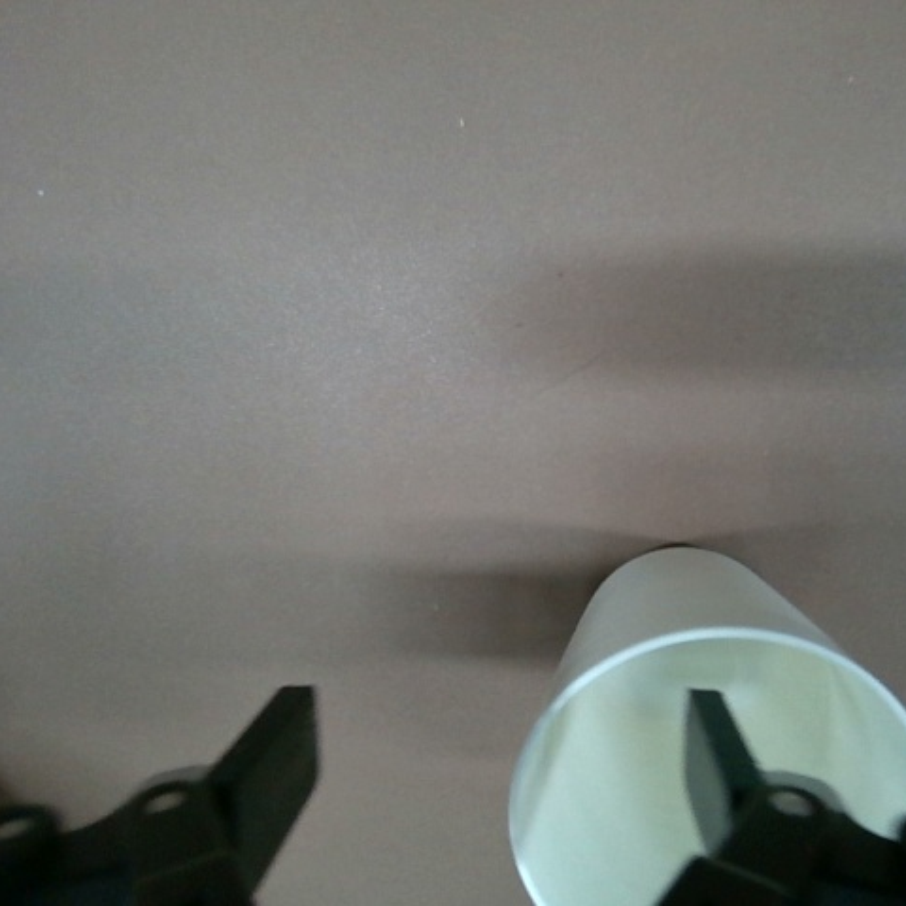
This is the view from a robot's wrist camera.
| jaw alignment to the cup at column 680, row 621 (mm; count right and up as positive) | 35, 35 |
